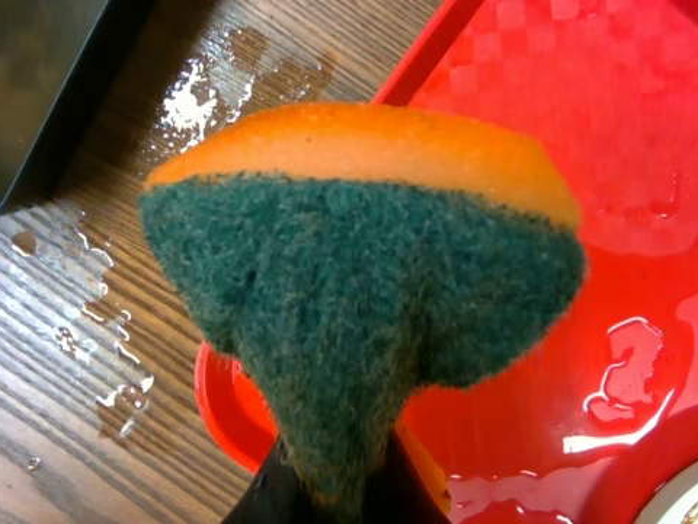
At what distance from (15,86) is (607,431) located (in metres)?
0.323

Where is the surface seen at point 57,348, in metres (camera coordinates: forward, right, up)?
(0.223, -0.140, -0.042)

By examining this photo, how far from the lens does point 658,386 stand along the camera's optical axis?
9.27 inches

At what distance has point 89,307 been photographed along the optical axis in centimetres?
22.1

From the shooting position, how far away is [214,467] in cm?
23.3

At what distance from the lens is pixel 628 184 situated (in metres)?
0.223

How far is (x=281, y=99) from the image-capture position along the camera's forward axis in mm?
214

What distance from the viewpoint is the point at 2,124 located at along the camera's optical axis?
20.5cm

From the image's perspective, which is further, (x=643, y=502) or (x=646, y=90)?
(x=643, y=502)

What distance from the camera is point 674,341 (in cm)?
23.3

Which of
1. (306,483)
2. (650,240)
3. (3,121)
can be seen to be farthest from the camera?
(650,240)

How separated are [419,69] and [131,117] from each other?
13.1 cm

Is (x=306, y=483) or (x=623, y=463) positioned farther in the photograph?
(x=623, y=463)

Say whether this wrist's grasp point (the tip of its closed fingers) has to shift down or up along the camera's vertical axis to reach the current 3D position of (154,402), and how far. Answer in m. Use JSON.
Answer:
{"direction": "down", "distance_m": 0.035}

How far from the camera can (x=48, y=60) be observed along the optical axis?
0.667 feet

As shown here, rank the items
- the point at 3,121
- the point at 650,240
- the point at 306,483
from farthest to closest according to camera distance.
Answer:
the point at 650,240, the point at 3,121, the point at 306,483

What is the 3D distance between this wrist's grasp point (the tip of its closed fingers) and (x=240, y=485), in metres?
0.168

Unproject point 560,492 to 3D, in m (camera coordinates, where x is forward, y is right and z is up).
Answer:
(0.240, 0.108, -0.118)

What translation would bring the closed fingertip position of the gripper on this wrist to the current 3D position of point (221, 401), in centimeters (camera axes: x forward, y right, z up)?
(12.3, -5.7, -3.1)

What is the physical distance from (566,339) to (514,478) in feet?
0.246

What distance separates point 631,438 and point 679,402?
3.0 cm

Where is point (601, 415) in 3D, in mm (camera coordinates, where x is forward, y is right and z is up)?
(236, 126, -77)

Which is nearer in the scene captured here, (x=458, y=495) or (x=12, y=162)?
(x=12, y=162)

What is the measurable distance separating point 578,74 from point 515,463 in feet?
0.621

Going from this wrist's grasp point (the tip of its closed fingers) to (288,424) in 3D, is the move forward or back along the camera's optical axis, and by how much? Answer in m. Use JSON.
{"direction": "back", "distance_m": 0.032}

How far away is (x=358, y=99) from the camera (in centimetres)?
21.6

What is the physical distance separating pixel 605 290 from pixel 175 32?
0.233 metres
